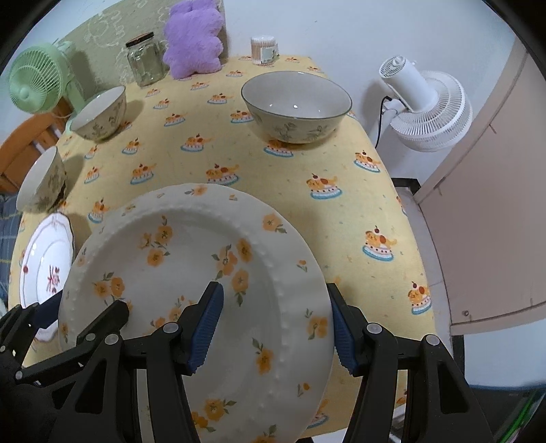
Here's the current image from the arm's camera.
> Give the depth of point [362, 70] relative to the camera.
453 millimeters from the camera.
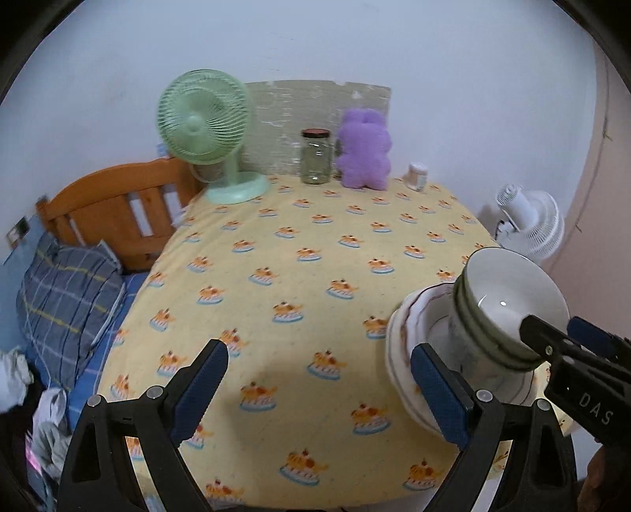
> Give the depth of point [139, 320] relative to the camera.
275 millimeters from the camera.
